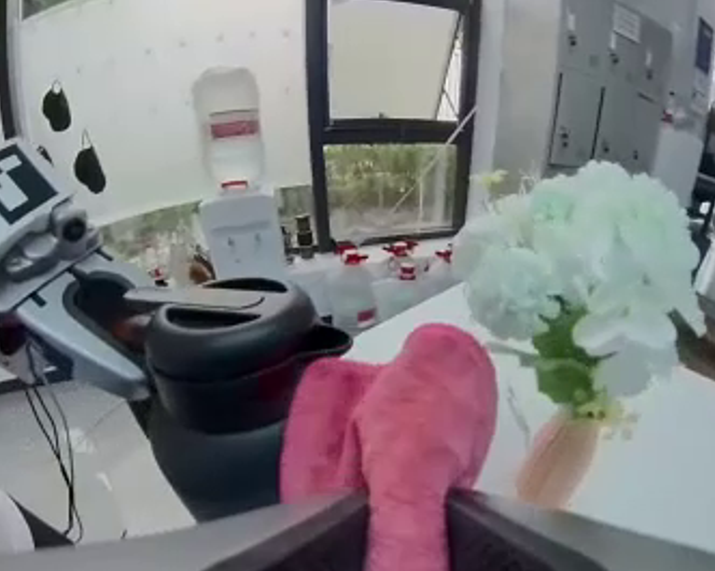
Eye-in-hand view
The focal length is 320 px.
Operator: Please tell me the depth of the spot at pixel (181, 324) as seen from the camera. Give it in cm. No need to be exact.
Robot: 17 centimetres
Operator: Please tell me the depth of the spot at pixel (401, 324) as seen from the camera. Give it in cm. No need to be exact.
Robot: 55 centimetres
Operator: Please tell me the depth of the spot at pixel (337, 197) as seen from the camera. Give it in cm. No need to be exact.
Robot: 199 centimetres
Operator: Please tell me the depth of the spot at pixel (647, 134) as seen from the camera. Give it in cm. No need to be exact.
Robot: 133 centimetres
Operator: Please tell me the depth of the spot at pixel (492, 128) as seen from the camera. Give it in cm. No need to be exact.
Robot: 167 centimetres
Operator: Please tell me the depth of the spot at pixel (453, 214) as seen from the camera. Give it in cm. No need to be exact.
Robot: 216 centimetres
